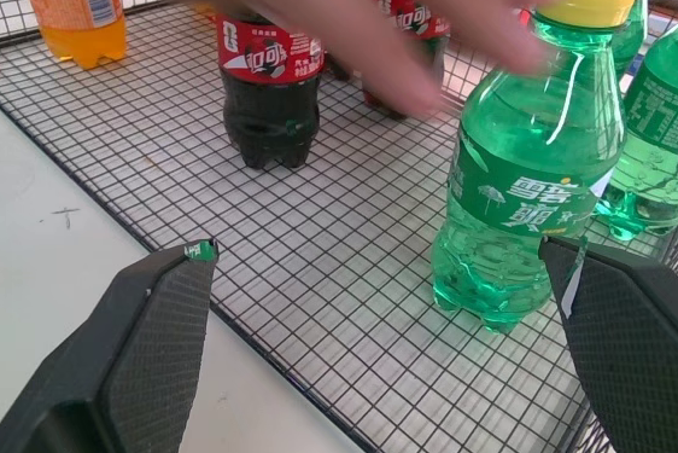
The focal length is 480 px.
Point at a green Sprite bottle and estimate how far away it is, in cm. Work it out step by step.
Location: (526, 164)
Edge pixels: (467, 101), (610, 173)
Size in pixels = sqrt((610 - 467)^2 + (173 - 101)^2) = 160 px
Real size ≈ 5.9 cm
Depth = focal length * real size / size in pixels = 480 * 5.9 / 160 = 17.7 cm
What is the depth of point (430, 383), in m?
0.226
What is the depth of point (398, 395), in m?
0.220
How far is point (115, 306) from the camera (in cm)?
6.9
